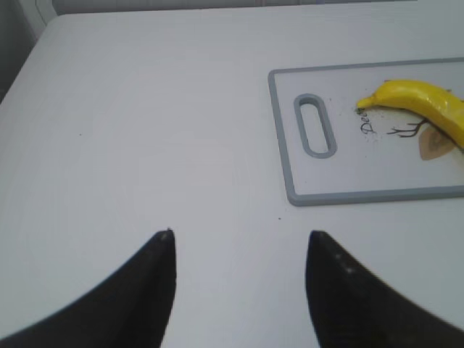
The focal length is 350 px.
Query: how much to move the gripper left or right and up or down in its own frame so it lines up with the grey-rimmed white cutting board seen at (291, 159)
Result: Right 0.063 metres; down 0.070 metres
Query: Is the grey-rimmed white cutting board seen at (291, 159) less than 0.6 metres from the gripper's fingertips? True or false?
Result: True
